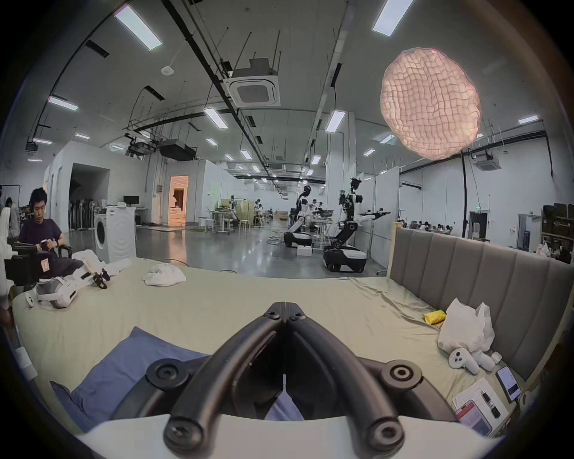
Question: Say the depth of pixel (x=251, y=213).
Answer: 6.87 meters.

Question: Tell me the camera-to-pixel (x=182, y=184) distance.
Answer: 6.26 meters.

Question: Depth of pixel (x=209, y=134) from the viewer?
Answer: 6.05 meters.

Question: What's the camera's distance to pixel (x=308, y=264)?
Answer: 2.92 meters.

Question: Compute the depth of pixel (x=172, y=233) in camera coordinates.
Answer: 4.72 meters.

